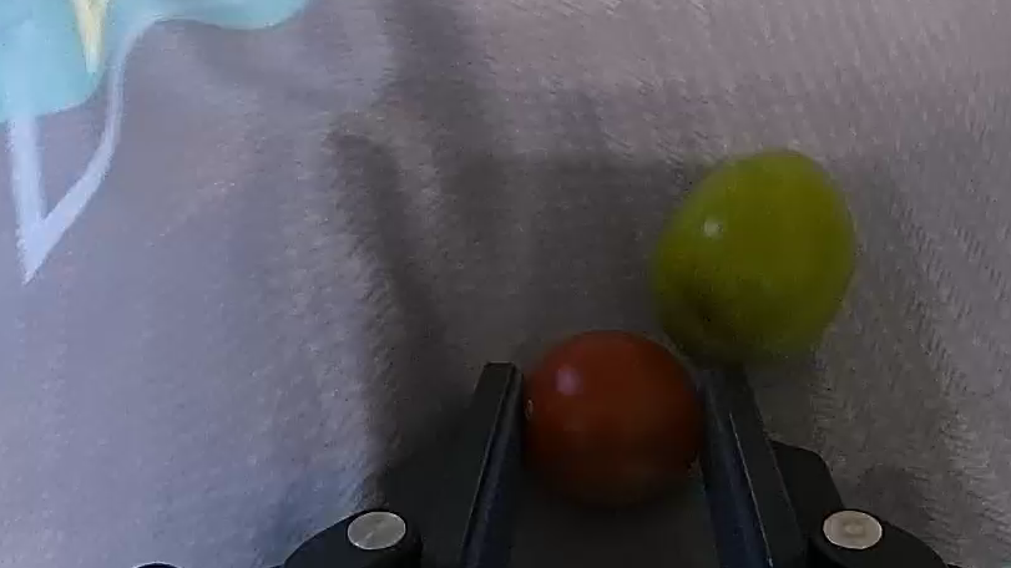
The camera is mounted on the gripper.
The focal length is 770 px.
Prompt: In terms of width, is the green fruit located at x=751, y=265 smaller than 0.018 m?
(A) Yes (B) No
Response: B

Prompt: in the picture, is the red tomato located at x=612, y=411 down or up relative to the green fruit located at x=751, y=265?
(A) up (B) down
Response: B

